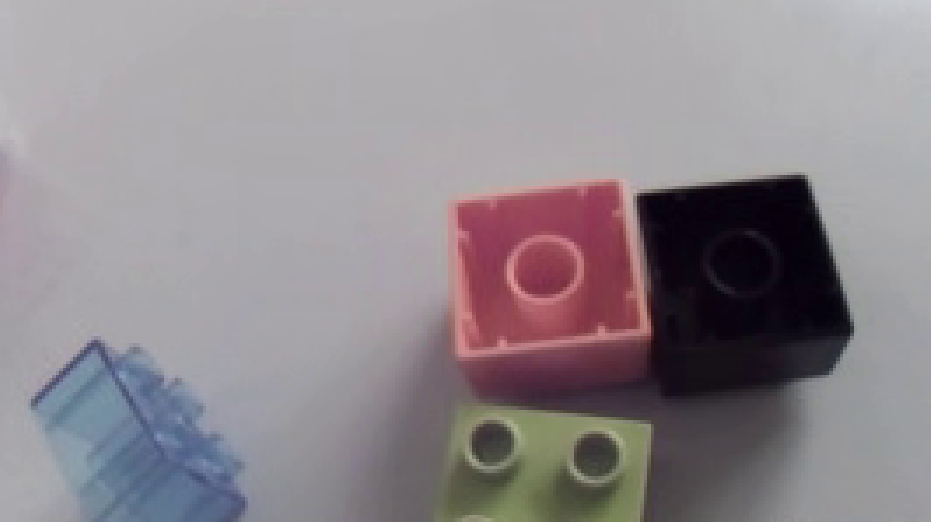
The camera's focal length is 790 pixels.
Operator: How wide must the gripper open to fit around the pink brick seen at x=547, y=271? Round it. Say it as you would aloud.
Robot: Three centimetres
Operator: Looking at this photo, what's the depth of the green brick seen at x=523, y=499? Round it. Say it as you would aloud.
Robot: Twelve centimetres
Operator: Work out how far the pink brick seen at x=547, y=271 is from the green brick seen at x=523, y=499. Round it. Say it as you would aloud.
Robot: Four centimetres
